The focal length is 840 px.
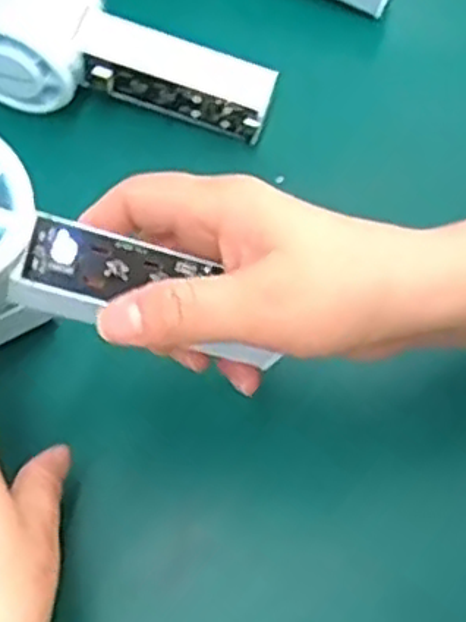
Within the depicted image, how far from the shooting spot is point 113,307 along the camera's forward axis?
277 mm

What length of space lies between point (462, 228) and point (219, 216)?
90mm

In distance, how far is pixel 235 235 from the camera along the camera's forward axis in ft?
0.934

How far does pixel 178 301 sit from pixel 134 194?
51mm

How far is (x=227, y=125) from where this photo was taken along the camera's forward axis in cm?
43.9

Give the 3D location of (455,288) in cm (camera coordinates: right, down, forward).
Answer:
(7.5, -0.7, 28.1)

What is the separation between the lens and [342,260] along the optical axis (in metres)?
0.277

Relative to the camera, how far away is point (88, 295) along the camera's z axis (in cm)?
28.3

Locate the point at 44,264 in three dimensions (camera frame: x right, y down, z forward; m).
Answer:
(-0.061, -0.015, 0.280)

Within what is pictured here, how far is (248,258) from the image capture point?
0.283 m

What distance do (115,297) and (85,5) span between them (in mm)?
213

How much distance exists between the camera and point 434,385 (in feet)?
1.219

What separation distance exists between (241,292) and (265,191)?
0.142 feet

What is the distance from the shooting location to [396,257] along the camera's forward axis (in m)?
0.283

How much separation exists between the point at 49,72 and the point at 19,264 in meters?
0.174

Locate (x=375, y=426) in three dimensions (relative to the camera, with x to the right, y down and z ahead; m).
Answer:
(0.065, 0.052, 0.376)

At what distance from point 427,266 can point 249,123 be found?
17.5 cm

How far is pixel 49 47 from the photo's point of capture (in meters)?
0.421
